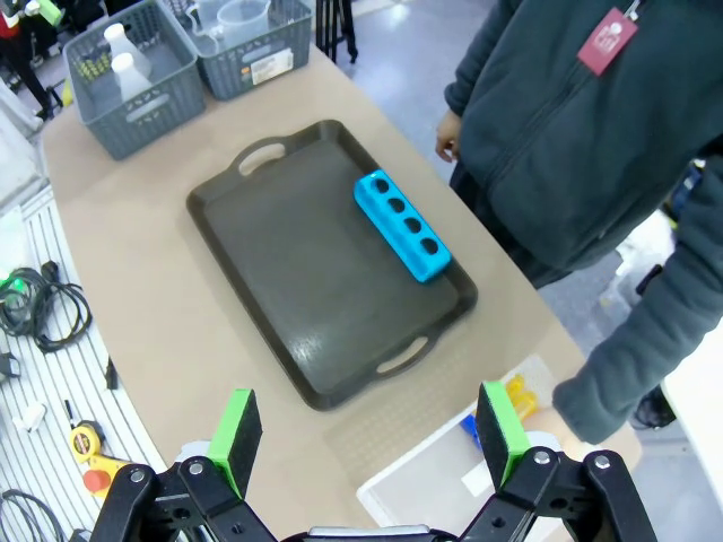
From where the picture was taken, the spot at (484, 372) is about 558 millimetres away.
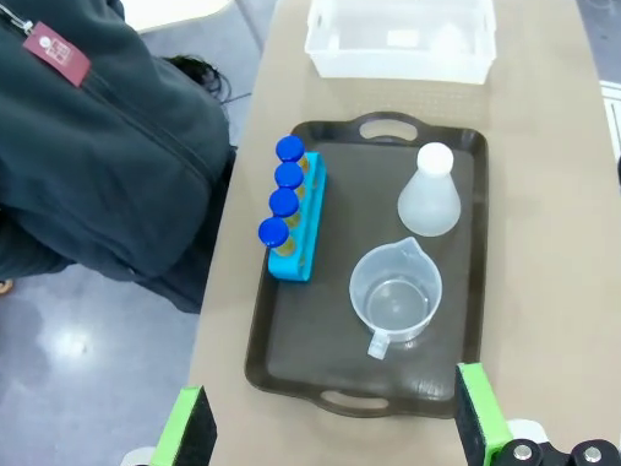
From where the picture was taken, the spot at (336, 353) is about 551 millimetres away.
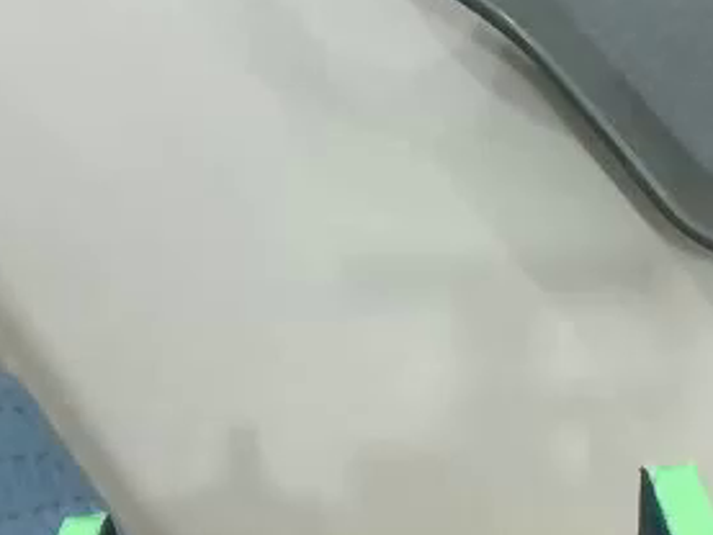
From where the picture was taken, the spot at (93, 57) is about 269 millimetres away.
